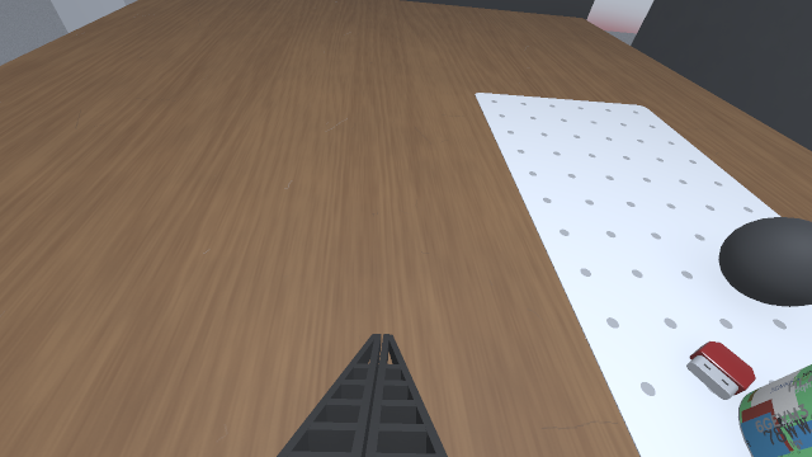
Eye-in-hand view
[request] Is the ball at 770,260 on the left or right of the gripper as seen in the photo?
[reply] right
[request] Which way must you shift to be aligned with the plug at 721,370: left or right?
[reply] right
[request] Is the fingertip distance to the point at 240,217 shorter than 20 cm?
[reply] yes
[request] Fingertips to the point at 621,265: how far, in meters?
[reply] 0.182 m
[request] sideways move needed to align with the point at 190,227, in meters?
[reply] 0.133 m left
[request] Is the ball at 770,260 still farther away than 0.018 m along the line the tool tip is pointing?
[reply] yes
